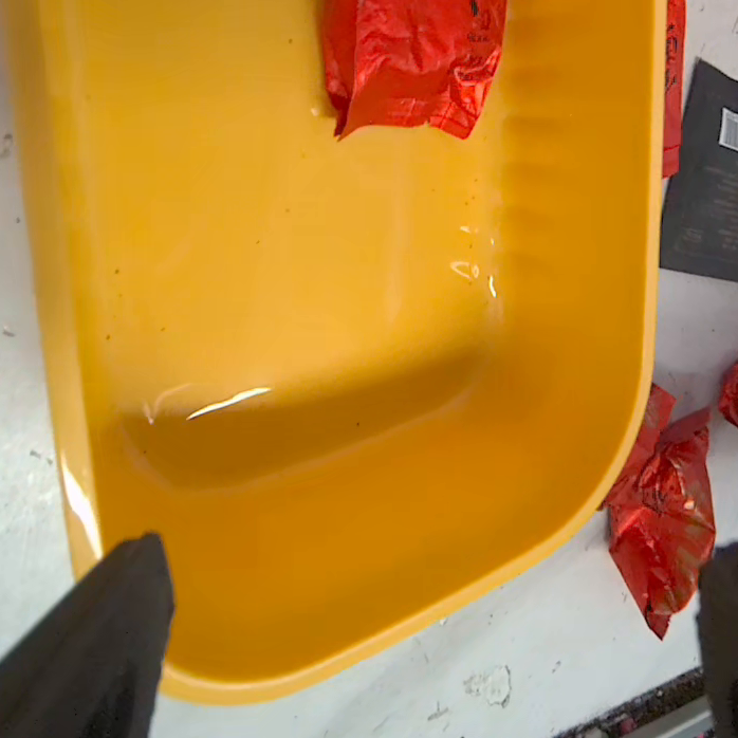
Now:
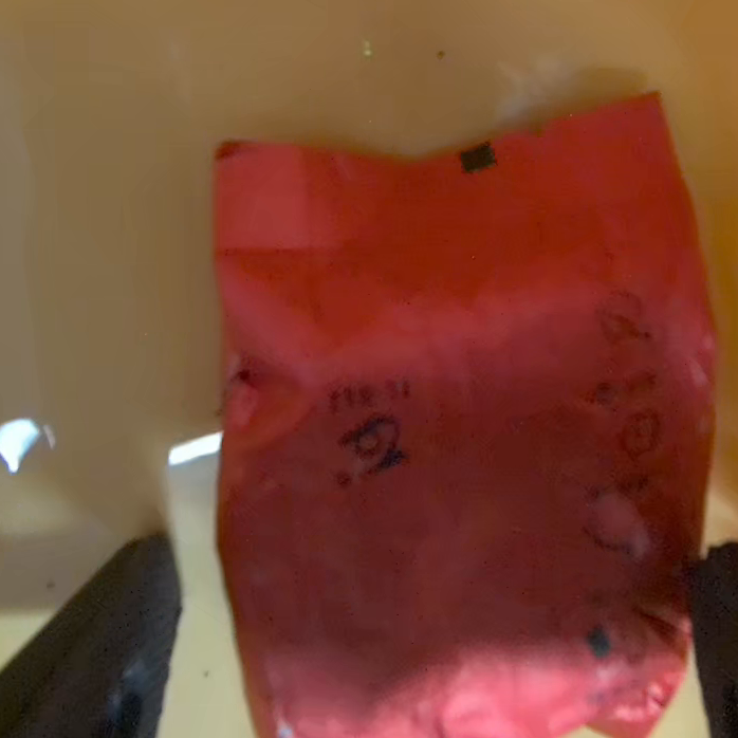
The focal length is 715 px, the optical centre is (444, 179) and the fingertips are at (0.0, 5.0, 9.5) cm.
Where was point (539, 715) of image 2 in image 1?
[448, 44]
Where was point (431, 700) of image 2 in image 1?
[417, 3]
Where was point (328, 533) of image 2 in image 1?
out of view
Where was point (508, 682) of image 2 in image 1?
[444, 9]
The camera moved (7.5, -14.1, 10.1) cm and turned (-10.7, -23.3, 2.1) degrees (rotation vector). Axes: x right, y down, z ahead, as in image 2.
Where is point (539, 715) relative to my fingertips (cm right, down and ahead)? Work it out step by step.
Match in image 1: (448, 44)
Lens distortion: small
With the camera's turn undone = (448, 44) rotated by (10.7, 23.3, -2.1) degrees = (758, -129)
Disparity in y = -129 - 715 = -844 px
Pixels from centre = -129 - 179 = -308 px
Depth = (focal length * move down - pixels from centre * move ahead) / disparity = (715 * (-14.1) - (-308) * 10.1) / (-844) = (-10081.5 - (-3110.8)) / (-844) = -6970.7 / (-844) = 8.3 cm
Right of the camera ≈ 1.1 cm
Down from the camera ≈ 5.8 cm
From the fingertips = (right, down, depth) - fingertips = (1.1, 5.8, 8.3) - (0.0, 5.0, 9.5) = (1.1, 0.8, -1.2) cm
Between the fingers? yes
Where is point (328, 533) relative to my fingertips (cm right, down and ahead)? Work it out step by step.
Match in image 1: out of view, so can't triangulate
Estimated depth ≈ 7.9 cm
Right of the camera ≈ -1.3 cm
Down from the camera ≈ 3.7 cm
From the fingertips = (right, down, depth) - fingertips = (-1.3, 3.7, 7.9) - (0.0, 5.0, 9.5) = (-1.3, -1.3, -1.6) cm
Between the fingers? no
